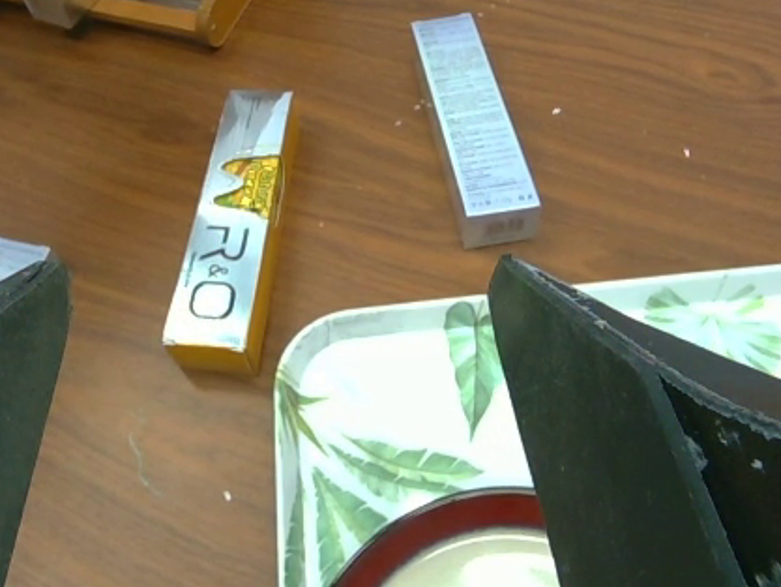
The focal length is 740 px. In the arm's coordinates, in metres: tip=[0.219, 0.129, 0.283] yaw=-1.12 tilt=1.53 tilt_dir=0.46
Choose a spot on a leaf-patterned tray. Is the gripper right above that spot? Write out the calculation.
Leaf-patterned tray: at (396, 419)
Going straight down, the gripper lands at: (361, 542)
Gap right in the image ≈ 0.021 m
Gap up in the image ≈ 0.066 m
Image right, in the arm's axes = (cos(yaw), sin(yaw)) = (cos(-1.12), sin(-1.12)) = (0.436, -0.900)
Image up, in the arm's axes = (-sin(yaw), cos(yaw)) = (0.900, 0.436)
Move = gap right × image right + gap up × image up = 0.021 × (0.436, -0.900) + 0.066 × (0.900, 0.436) = (0.069, 0.010) m
Goal = tip + move = (0.219, 0.129) + (0.069, 0.010) = (0.288, 0.139) m
Length of the move = √(0.069² + 0.010²) = 0.070 m
Lined up (within 0.02 m)? 0.070 ≥ 0.02, so no
